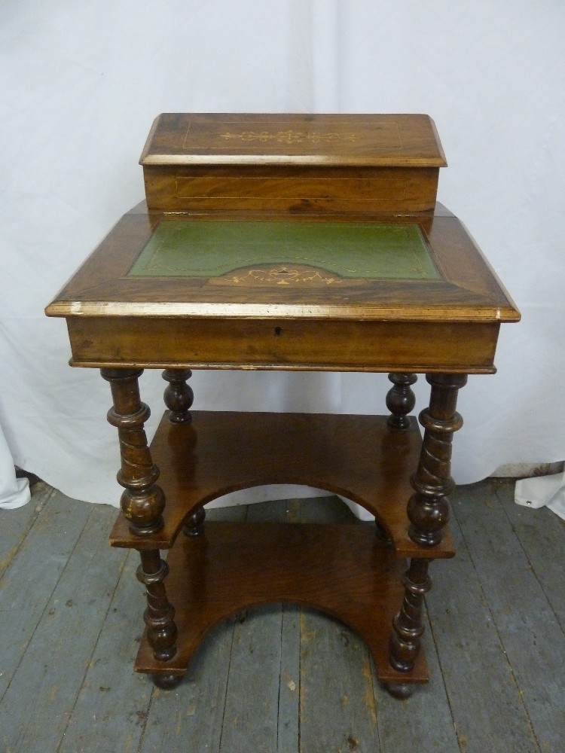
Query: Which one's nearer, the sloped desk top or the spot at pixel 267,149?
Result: sloped desk top
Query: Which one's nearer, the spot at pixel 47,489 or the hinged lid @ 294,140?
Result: hinged lid @ 294,140
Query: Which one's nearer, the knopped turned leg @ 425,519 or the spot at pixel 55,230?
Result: knopped turned leg @ 425,519
